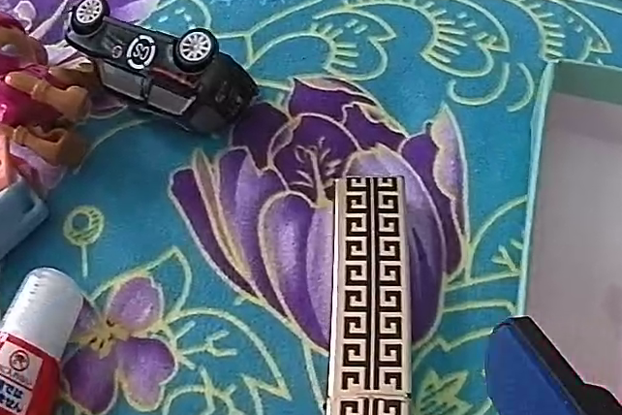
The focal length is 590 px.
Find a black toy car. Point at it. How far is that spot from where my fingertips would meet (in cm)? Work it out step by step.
Where the fingertips would meet: pixel (236, 315), depth ~ 12.9 cm
Black toy car: pixel (163, 63), depth ~ 18.2 cm
Ahead = object depth - fingertip depth = 18.2 - 12.9 = 5.3 cm
Right of the fingertips ~ -2.2 cm
Down from the fingertips ~ -6.4 cm
Total distance = sqrt(ahead**2 + right**2 + down**2) = sqrt(5.3**2 + (-2.2)**2 + (-6.4)**2) = 8.6 cm
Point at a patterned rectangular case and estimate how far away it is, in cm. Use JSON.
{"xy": [371, 330], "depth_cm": 13.9}
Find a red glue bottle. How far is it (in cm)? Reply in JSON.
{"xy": [17, 407], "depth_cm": 13.5}
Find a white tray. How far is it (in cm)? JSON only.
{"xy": [604, 184], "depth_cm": 16.0}
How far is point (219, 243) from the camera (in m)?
0.174
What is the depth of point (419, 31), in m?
0.209
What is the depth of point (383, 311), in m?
0.141
